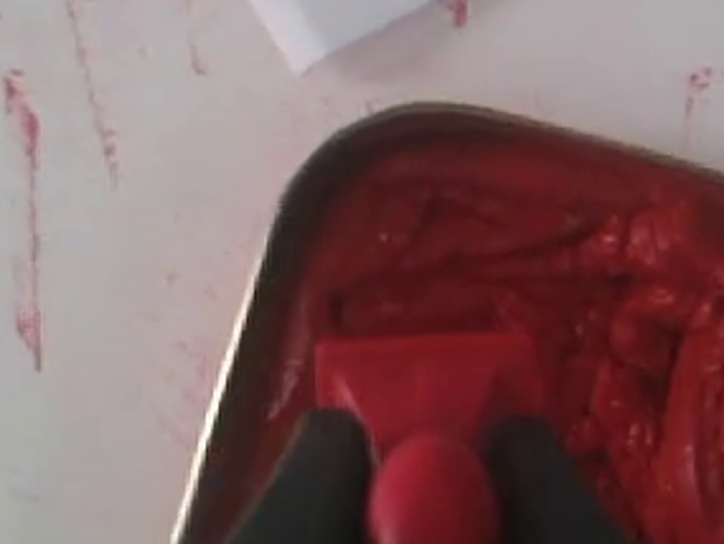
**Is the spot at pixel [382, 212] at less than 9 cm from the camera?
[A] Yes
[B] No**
[B]

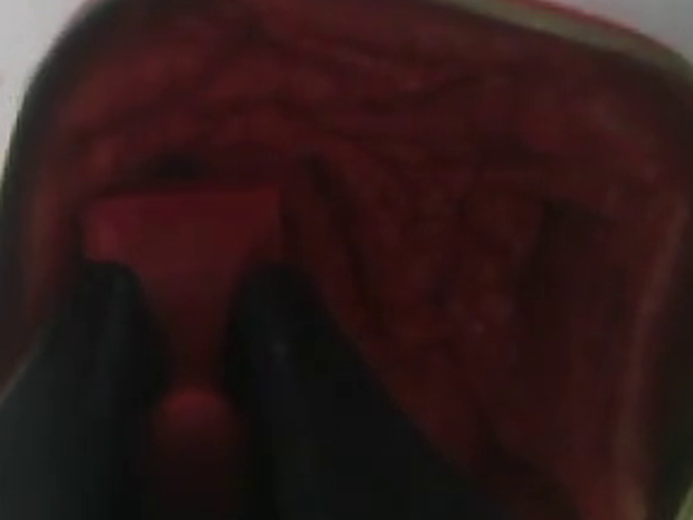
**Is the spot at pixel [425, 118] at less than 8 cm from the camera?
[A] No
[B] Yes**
[A]

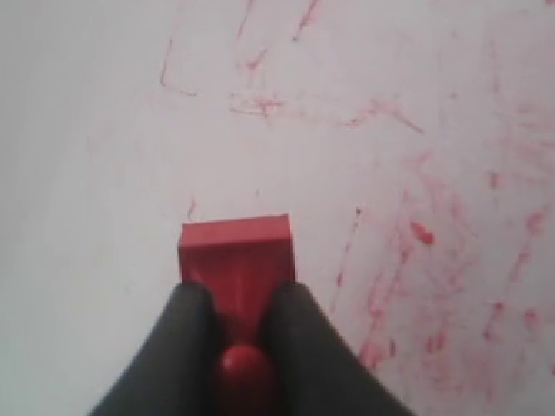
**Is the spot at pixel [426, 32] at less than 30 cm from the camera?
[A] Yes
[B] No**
[A]

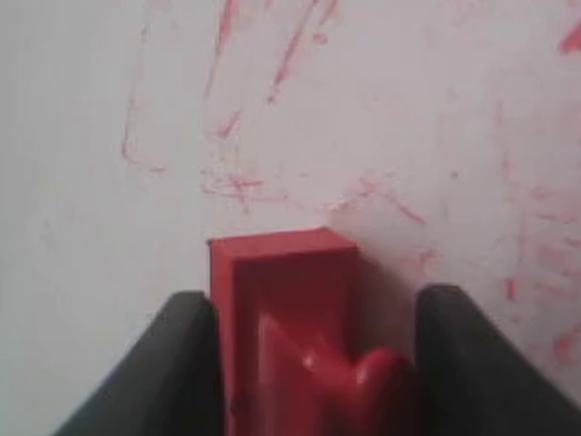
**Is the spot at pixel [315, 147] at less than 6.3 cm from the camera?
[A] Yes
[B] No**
[B]

